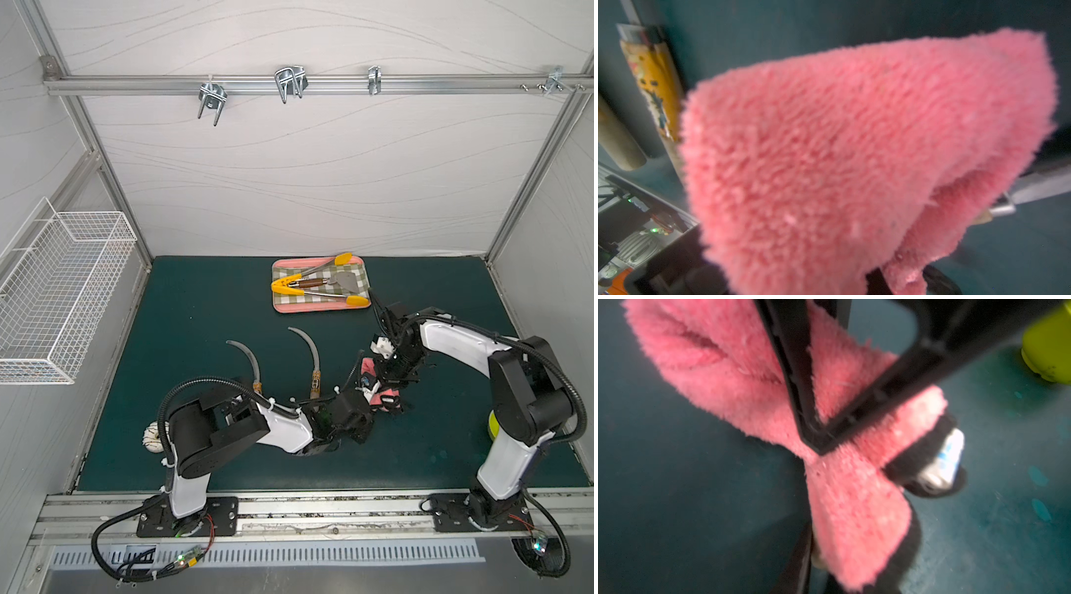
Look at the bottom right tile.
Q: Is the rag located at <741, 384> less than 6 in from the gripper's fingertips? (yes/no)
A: yes
